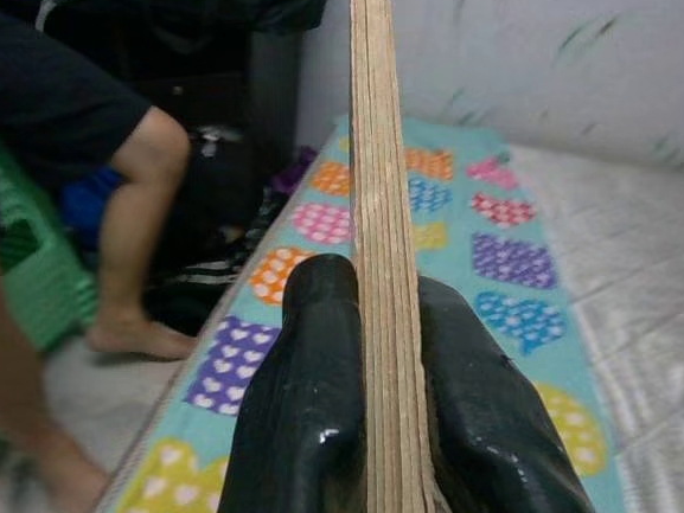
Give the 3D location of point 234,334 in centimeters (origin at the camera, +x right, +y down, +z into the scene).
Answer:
(-13.0, 9.4, 58.2)

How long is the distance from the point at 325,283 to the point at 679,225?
3.746 feet

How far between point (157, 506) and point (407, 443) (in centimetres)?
42.5

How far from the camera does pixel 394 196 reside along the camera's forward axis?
8.5 cm

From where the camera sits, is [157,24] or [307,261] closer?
[307,261]

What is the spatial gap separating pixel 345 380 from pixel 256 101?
1.06 m

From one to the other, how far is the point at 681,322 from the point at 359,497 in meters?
0.82

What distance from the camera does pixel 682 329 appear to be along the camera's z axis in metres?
0.70

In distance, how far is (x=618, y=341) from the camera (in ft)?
2.16

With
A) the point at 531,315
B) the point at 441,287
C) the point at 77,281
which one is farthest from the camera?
the point at 77,281

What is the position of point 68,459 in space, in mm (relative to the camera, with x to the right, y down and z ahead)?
(-449, 333, 792)

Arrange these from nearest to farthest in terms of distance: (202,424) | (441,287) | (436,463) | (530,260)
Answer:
(436,463) → (441,287) → (202,424) → (530,260)

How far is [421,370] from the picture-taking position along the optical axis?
6.8 cm

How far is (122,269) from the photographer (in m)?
0.90

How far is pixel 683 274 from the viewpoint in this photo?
82.7 cm

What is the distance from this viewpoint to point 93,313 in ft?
3.35

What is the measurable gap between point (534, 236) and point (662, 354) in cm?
29.4

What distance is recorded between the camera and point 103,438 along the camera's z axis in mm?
890

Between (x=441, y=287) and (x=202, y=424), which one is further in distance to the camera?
(x=202, y=424)

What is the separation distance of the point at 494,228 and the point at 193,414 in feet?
2.03

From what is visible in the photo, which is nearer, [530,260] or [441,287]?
[441,287]

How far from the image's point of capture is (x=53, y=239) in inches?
35.19

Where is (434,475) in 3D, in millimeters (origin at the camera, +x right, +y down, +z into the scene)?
(12, 29, 63)
